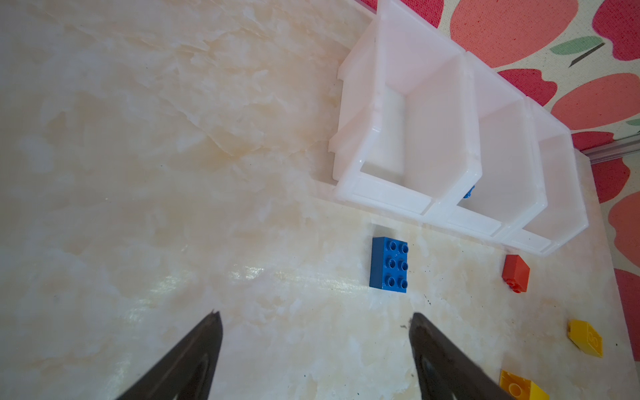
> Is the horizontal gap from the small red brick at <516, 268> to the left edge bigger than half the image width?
Yes.
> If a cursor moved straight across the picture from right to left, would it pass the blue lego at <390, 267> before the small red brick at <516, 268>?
No.
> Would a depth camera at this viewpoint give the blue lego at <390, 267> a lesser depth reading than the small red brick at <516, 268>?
Yes.
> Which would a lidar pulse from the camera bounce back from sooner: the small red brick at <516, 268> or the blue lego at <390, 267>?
The blue lego.
